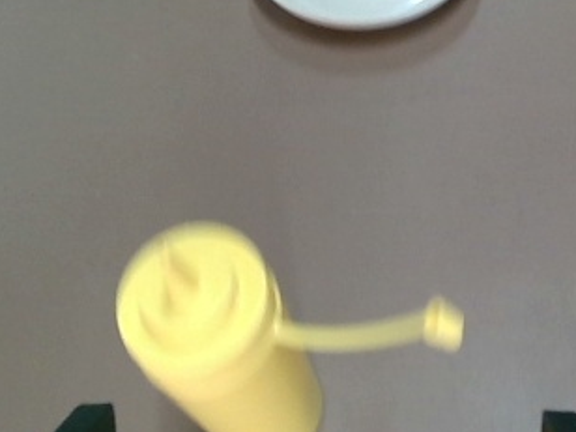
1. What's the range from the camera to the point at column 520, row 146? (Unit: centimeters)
49.7
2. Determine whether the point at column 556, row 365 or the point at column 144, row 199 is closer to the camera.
point at column 556, row 365
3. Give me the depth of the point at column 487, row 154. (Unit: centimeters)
49.9
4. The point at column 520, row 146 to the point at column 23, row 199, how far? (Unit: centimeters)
36.1
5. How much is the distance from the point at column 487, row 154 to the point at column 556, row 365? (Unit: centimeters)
15.6
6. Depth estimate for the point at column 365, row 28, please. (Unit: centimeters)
55.5
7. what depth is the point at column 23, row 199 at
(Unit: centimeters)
55.2
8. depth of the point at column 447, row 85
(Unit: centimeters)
53.6
